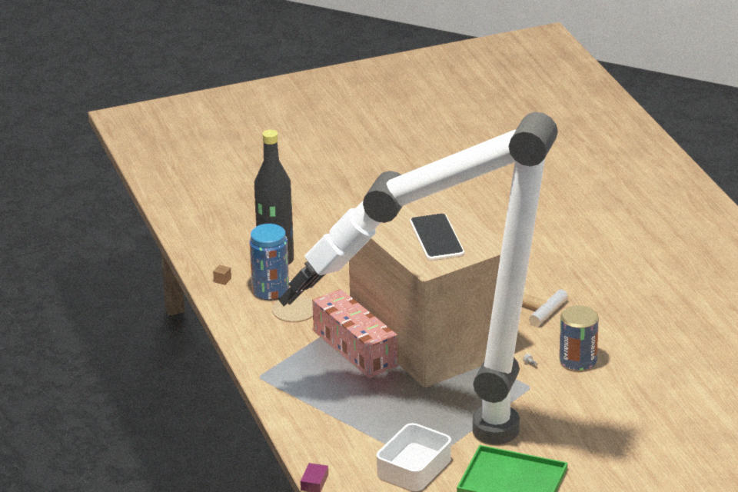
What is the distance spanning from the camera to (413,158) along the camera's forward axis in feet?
17.642

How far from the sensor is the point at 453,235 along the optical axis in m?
4.627

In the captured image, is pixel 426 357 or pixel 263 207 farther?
pixel 263 207

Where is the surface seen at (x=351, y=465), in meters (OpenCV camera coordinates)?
(-0.032, 0.405, 4.435)

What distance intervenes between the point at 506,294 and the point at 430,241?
341 millimetres

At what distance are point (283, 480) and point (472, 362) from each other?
1016 millimetres

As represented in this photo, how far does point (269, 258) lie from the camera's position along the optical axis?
484.6 centimetres

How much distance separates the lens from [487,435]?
4.469m

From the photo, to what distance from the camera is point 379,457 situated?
172.41 inches

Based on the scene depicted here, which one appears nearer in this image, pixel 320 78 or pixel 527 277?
pixel 527 277

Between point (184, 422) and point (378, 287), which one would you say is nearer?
point (378, 287)

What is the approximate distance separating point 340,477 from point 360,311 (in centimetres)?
43.5

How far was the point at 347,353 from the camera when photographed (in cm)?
471.2

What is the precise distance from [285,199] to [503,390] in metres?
0.759

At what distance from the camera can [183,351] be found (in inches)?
236.30

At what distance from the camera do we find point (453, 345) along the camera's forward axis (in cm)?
462.6

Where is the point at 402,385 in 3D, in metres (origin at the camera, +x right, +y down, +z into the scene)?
(0.065, 0.269, 4.644)
